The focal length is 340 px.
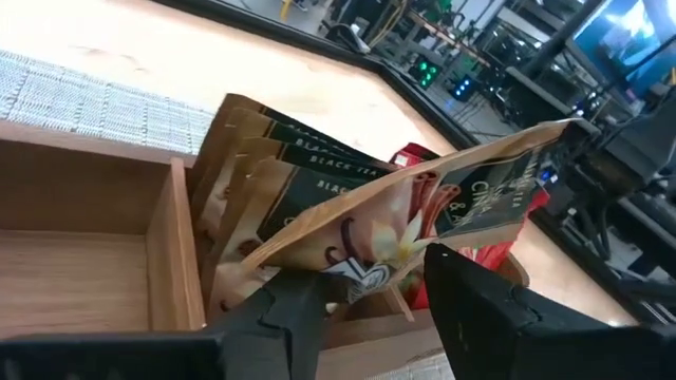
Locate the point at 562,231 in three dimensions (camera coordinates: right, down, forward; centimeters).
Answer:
(30.8, 5.3, 47.2)

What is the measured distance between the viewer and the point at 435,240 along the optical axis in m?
0.100

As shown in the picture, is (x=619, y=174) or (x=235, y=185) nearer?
(x=235, y=185)

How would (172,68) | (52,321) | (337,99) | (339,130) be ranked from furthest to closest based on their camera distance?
1. (337,99)
2. (339,130)
3. (172,68)
4. (52,321)

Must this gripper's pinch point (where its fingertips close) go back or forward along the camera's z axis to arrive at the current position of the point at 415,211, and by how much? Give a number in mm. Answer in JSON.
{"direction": "back", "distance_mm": 20}

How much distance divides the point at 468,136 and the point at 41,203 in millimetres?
569

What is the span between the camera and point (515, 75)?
3.309 feet

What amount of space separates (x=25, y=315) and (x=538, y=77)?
118.0 cm

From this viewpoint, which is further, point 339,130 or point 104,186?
point 339,130

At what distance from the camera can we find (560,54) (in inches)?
37.33

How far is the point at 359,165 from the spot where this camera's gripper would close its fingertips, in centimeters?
2.9

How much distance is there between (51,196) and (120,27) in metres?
0.202

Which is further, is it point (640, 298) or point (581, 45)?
point (581, 45)

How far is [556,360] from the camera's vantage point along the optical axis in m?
0.049

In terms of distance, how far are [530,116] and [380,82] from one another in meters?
0.649

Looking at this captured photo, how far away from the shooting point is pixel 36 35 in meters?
0.202

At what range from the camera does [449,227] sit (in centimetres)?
10.0

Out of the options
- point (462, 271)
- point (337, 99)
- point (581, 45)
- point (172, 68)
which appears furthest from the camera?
point (581, 45)

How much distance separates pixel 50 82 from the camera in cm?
18.0

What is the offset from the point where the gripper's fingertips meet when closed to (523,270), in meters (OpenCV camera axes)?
(0.082, 0.020, 0.061)

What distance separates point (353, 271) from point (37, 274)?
110mm

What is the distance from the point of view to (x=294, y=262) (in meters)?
0.082

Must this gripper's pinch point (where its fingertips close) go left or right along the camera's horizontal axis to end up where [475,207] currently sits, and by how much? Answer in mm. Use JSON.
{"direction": "right", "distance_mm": 29}

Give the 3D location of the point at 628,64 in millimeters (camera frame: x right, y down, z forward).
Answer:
(879, -393, 1033)

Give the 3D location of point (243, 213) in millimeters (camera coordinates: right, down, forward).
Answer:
(-28, 6, 97)

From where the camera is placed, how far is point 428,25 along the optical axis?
3628 mm

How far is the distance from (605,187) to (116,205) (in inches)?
22.01
